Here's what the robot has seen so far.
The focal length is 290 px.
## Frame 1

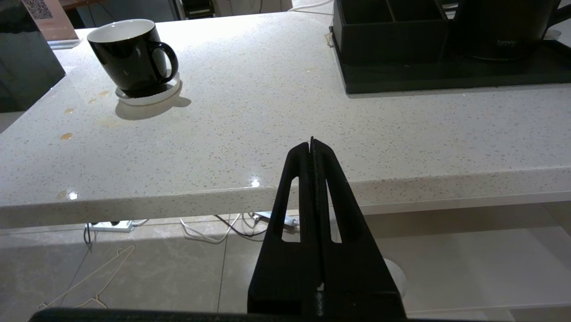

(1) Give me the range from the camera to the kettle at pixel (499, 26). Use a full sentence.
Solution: From the look of it, the kettle at pixel (499, 26) is 43.1 cm from the camera.
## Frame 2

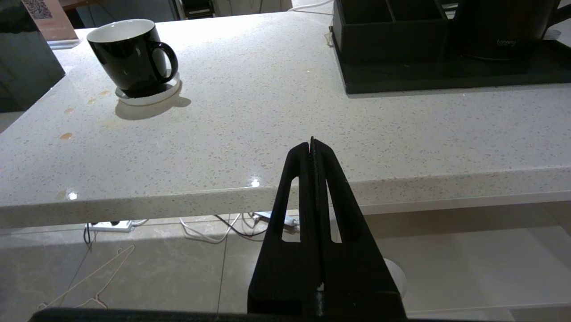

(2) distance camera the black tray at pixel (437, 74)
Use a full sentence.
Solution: In this image, the depth of the black tray at pixel (437, 74) is roughly 43.2 cm.
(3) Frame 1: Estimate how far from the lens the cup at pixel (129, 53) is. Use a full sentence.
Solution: The cup at pixel (129, 53) sits 38.0 cm from the camera.
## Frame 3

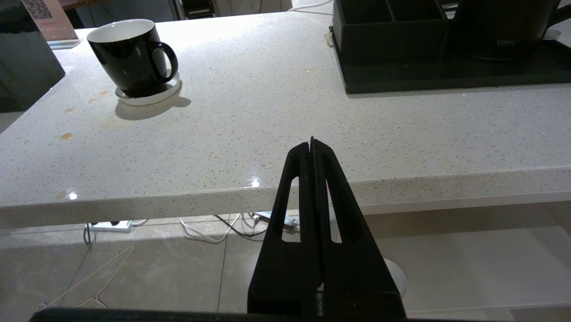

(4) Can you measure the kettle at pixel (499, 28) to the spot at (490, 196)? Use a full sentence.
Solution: In the real scene, the kettle at pixel (499, 28) and the spot at (490, 196) are separated by 29.5 cm, point to point.
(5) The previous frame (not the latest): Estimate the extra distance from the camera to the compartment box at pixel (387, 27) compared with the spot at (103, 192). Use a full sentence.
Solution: Compared with the spot at (103, 192), the compartment box at pixel (387, 27) is farther from the lens by 14.4 cm.
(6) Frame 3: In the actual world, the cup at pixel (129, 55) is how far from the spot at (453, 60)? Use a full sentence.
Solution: A string stretched from the cup at pixel (129, 55) to the spot at (453, 60) would measure 49.1 cm.
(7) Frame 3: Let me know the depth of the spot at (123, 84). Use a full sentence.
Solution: The camera is separated from the spot at (123, 84) by 40.6 cm.
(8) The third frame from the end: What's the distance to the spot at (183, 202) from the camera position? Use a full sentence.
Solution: Along the camera's viewing axis, the spot at (183, 202) is 28.9 cm out.
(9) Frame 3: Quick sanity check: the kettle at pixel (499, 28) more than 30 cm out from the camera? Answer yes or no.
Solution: Yes
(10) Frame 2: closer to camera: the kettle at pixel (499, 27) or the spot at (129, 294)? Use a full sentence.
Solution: Comparing the kettle at pixel (499, 27) with the spot at (129, 294), the nearer to the camera is the kettle at pixel (499, 27).
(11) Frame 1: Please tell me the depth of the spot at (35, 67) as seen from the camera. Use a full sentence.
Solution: The estimated depth of the spot at (35, 67) from the camera is 47.1 cm.
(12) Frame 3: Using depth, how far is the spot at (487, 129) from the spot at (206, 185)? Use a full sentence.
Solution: Taking depth into account, the spot at (487, 129) and the spot at (206, 185) are 32.8 cm apart.
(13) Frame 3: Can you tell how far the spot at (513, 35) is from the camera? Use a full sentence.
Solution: The camera is separated from the spot at (513, 35) by 43.1 cm.
